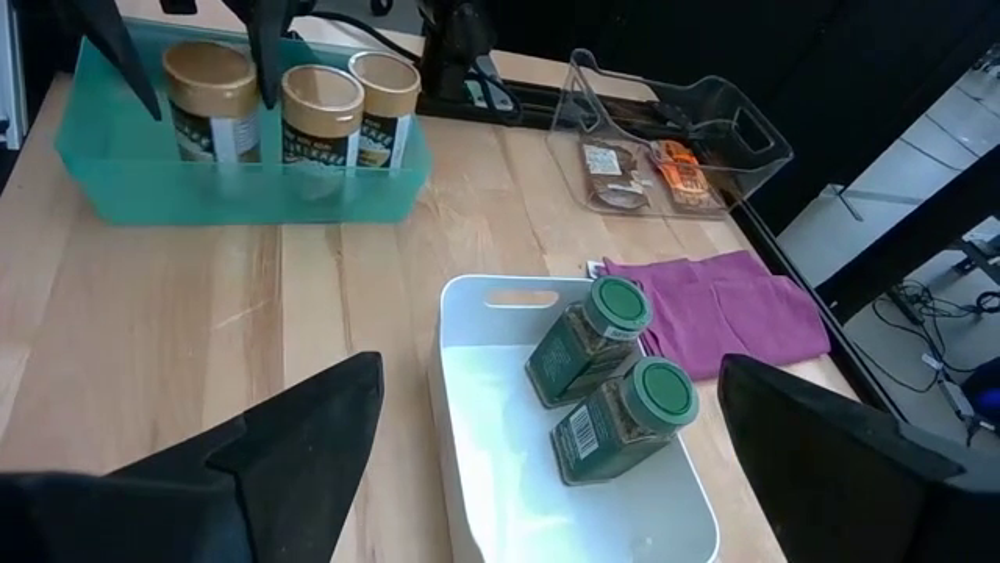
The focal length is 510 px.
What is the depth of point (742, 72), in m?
1.39
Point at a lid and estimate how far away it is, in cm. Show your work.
Position in the image: (616, 305)
Edges: (590, 294), (647, 323)
Span in the image = sqrt((647 - 590)^2 + (323 - 294)^2) = 64 px
Real span ≈ 4.1 cm
Depth = focal length * real span / span in the image = 510 * 4.1 / 64 = 32.7 cm
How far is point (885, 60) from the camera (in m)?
1.44
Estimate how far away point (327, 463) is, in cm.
8.1
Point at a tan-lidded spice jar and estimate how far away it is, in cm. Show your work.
Position in the image: (213, 94)
Edges: (209, 42), (213, 159)
Span in the image = sqrt((213 - 209)^2 + (159 - 42)^2) = 117 px
Real span ≈ 8.0 cm
Depth = focal length * real span / span in the image = 510 * 8.0 / 117 = 34.9 cm
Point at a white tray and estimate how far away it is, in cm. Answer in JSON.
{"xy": [636, 518], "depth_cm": 33.9}
